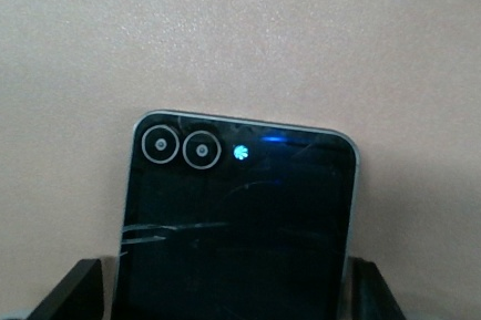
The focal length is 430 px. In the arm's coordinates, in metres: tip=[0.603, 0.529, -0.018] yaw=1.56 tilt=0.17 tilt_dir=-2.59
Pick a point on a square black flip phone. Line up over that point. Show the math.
Square black flip phone: at (238, 212)
Spot straight below the gripper: (231, 272)
Gap right in the image ≈ 0.007 m
Gap up in the image ≈ 0.028 m
Image right, in the arm's axes = (cos(yaw), sin(yaw)) = (cos(1.56), sin(1.56)) = (0.011, 1.000)
Image up, in the arm's axes = (-sin(yaw), cos(yaw)) = (-1.000, 0.011)
Move = gap right * image right + gap up * image up = 0.007 * (0.011, 1.000) + 0.028 * (-1.000, 0.011) = (-0.028, 0.007) m
Target = tip + move = (0.603, 0.529) + (-0.028, 0.007) = (0.575, 0.536) m
Length of the move = sqrt((-0.028)^2 + 0.007^2) = 0.029 m
Lined up to begin with (within 0.02 m)? 0.029 >= 0.02, so no
